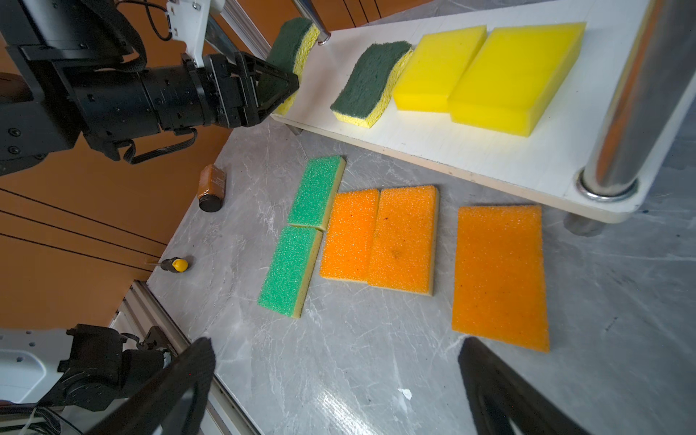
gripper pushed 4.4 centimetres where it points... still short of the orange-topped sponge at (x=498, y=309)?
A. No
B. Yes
B. Yes
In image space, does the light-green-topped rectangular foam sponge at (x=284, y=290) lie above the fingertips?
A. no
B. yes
B. yes
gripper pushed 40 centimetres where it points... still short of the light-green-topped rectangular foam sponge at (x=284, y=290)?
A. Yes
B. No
B. No
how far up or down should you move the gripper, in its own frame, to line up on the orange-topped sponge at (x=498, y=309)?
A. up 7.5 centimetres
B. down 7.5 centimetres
B. down 7.5 centimetres
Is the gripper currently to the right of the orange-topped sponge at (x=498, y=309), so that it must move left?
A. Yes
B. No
B. No
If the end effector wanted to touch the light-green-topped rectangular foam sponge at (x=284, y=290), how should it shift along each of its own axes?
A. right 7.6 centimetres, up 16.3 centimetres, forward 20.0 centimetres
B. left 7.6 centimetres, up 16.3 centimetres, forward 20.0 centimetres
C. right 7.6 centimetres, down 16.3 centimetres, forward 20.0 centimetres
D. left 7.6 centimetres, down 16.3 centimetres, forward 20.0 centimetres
D. left 7.6 centimetres, down 16.3 centimetres, forward 20.0 centimetres
